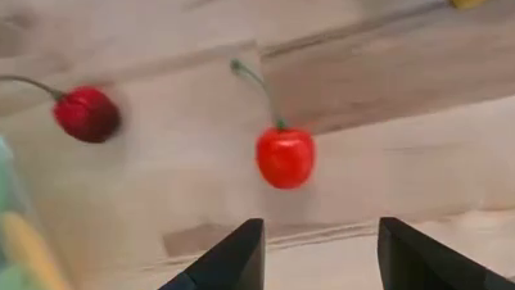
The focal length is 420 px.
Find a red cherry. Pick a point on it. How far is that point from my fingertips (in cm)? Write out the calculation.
Where the fingertips would meet: pixel (328, 234), depth ≈ 10.9 cm
Red cherry: pixel (284, 144), depth ≈ 15.8 cm
Forward = object depth − fingertip depth = 15.8 − 10.9 = 4.9 cm
Right of the fingertips ≈ -1.2 cm
Down from the fingertips ≈ -2.6 cm
Distance = √(forward² + right² + down²) = √(4.9² + (-1.2)² + (-2.6)²) = 5.7 cm
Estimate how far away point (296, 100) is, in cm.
17.0
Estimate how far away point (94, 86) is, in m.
0.17
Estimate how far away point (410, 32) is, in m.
0.16
